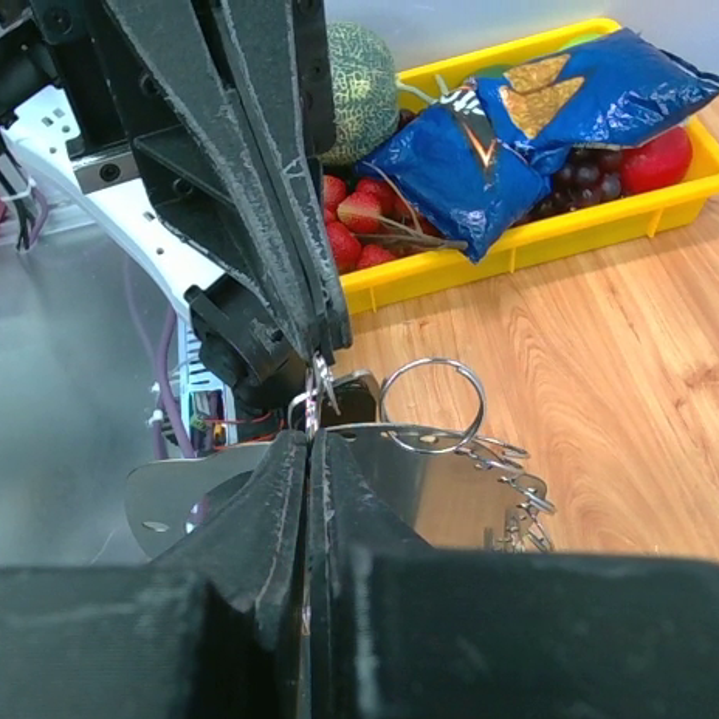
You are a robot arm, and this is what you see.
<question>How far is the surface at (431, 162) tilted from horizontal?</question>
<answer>21°</answer>
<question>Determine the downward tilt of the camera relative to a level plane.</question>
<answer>57°</answer>
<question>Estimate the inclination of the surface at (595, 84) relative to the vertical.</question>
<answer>65°</answer>
